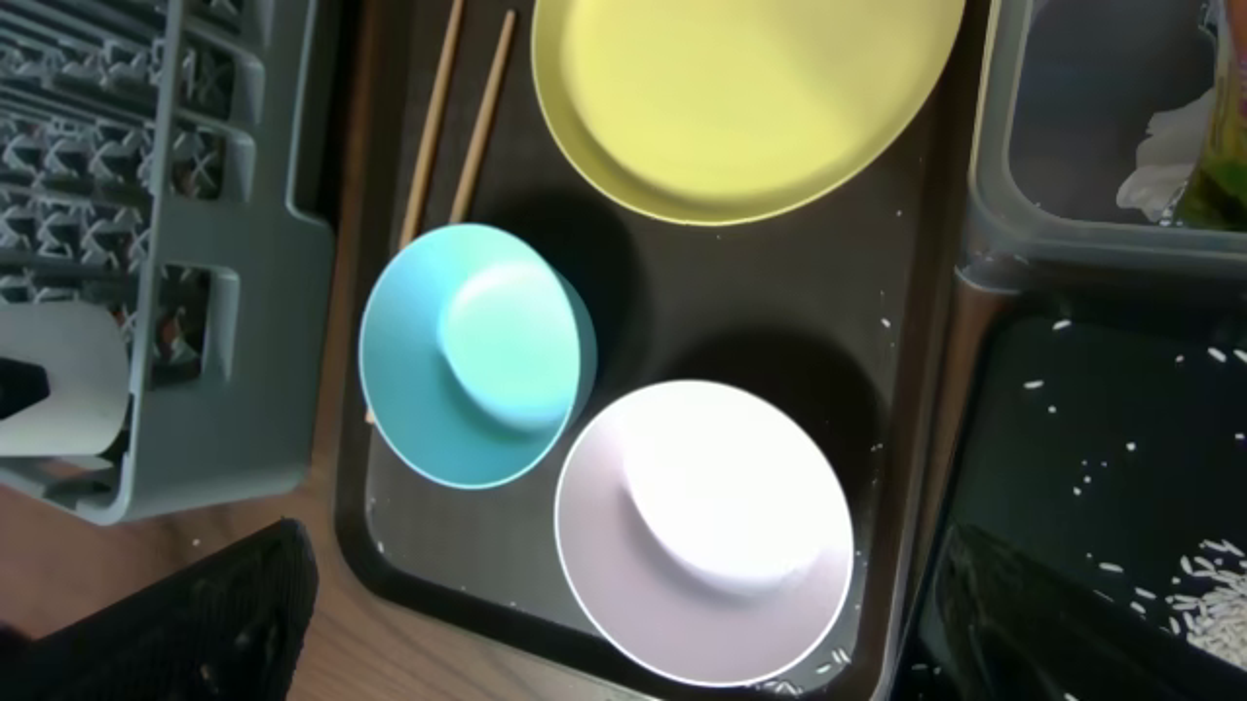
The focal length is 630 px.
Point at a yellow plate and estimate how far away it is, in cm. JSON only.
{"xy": [721, 98], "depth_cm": 28.5}
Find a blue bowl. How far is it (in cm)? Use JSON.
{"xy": [478, 351], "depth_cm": 33.5}
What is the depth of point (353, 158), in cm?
36.9
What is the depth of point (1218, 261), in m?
0.15
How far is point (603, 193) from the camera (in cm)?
30.9
